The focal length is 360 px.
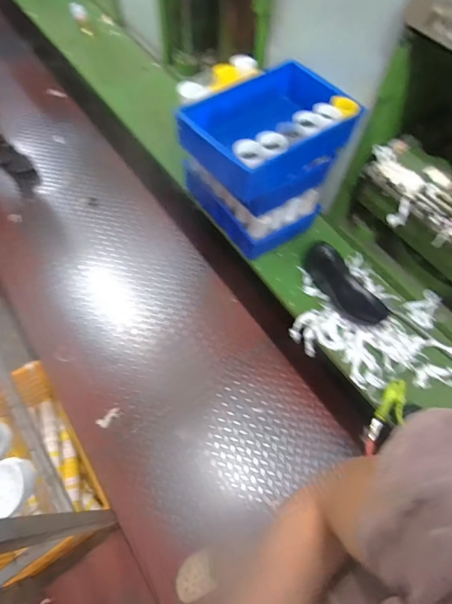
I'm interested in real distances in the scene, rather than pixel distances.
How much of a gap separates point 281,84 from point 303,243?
0.46 m

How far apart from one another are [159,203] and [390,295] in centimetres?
112.0

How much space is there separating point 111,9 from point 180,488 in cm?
206.1

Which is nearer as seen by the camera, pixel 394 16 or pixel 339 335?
pixel 394 16

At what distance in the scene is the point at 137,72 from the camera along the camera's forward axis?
1578mm

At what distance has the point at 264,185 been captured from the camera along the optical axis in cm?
88.4

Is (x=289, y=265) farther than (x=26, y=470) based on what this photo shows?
Yes

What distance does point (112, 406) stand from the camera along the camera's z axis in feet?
4.26

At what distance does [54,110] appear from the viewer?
6.944 ft

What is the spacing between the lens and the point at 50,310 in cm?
142.2

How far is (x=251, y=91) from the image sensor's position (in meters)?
1.00

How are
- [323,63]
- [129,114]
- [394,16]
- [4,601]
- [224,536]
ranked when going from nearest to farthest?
1. [394,16]
2. [323,63]
3. [224,536]
4. [4,601]
5. [129,114]

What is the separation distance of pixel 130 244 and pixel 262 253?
2.534 feet

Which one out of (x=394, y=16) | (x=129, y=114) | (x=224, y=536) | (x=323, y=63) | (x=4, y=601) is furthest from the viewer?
(x=129, y=114)

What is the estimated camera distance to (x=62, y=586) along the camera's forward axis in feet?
3.57

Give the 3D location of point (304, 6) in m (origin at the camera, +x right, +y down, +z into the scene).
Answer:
(0.190, -0.715, 0.876)

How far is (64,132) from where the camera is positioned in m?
1.82

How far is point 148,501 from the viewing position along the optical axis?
115.7 cm

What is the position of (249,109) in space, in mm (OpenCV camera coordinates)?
(66, -540, 1017)

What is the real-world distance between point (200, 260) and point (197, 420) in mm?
678

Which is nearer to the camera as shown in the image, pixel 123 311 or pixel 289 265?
pixel 289 265

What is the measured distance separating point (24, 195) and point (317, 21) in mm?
1398

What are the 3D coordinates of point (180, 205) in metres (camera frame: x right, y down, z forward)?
(-0.214, -0.451, 1.697)
